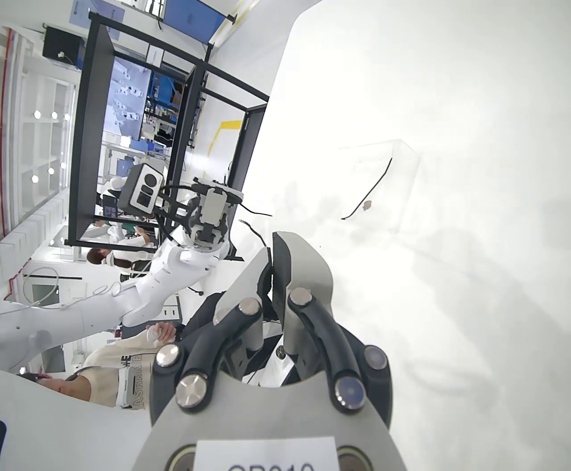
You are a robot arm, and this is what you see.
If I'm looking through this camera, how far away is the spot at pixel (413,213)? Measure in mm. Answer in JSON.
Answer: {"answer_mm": 237}
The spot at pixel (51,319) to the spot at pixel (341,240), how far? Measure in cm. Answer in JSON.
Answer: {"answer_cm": 59.0}
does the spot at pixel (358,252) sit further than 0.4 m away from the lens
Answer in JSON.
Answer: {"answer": false}
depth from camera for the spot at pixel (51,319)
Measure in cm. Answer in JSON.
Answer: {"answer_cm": 40.7}
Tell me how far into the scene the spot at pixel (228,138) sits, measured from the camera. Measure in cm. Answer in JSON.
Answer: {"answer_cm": 236.1}
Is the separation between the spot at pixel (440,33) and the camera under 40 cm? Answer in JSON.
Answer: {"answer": true}
